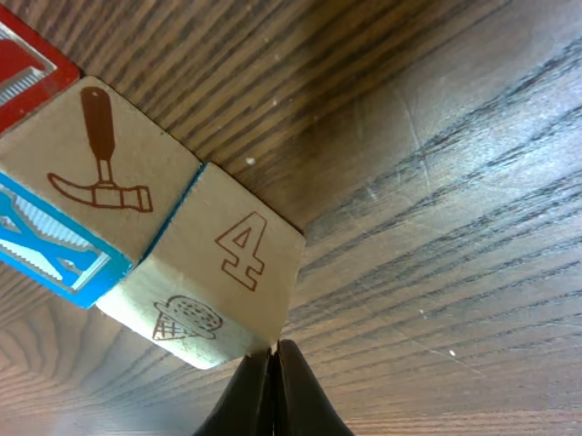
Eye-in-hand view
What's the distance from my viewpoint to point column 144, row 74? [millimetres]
The camera is 78 millimetres from point column 144, row 74.

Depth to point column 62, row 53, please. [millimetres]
I'd say 78 millimetres.

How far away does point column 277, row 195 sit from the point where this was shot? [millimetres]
I'd estimate 92 millimetres.

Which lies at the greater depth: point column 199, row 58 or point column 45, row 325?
Point column 45, row 325 is more distant.

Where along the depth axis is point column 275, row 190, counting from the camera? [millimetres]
The camera is 91 millimetres from point column 275, row 190.

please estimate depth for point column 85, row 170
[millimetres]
Roughly 72 millimetres.

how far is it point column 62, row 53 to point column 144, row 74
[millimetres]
Around 18 millimetres.

